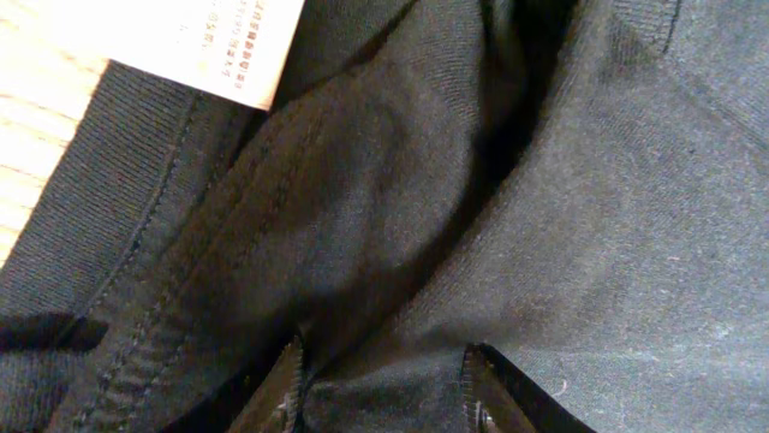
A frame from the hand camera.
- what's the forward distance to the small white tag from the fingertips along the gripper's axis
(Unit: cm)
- The small white tag: 1.3 cm.
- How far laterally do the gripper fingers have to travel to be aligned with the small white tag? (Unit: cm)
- About 3.3 cm to the left, I think.
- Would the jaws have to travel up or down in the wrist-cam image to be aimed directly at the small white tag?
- Move up in the image.
